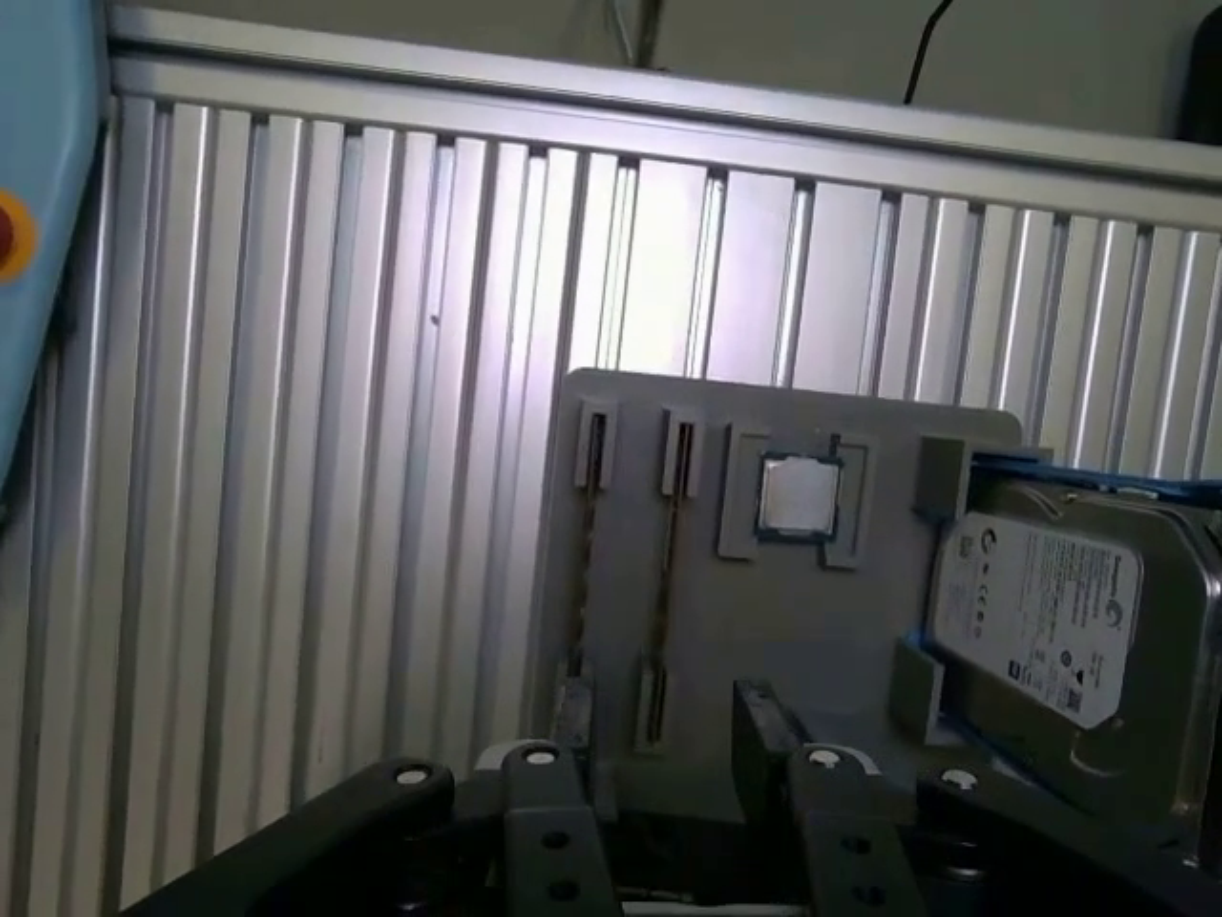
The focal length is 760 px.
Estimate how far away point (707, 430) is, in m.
0.329
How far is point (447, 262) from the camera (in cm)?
32.8
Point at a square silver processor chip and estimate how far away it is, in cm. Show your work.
Position in the image: (799, 486)
Endpoints: (794, 542), (802, 454)
Size in pixels = √((802 − 794)² + (542 − 454)²) = 88 px
Real size ≈ 3.8 cm
Distance from the camera = focal length × real size ÷ size in pixels = 760 × 3.8 ÷ 88 = 32.8 cm
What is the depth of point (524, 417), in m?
0.334
